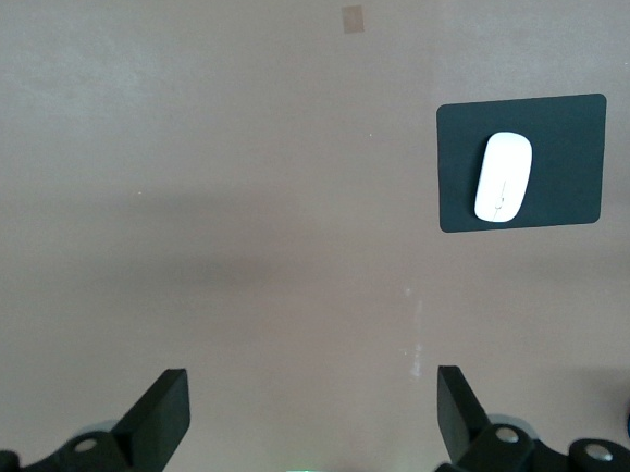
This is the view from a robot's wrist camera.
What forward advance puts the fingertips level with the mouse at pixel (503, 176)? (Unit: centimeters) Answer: 35.9 centimeters
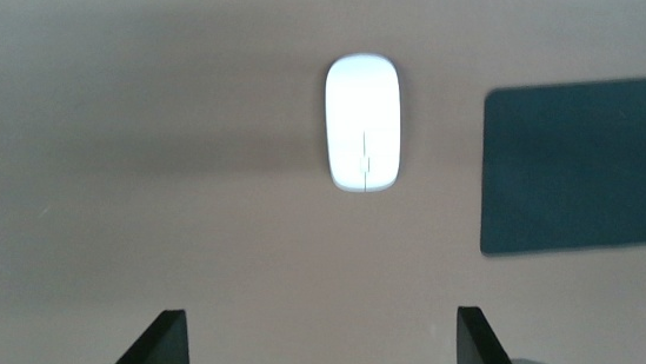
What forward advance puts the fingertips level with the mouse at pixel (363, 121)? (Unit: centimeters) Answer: 20.9 centimeters
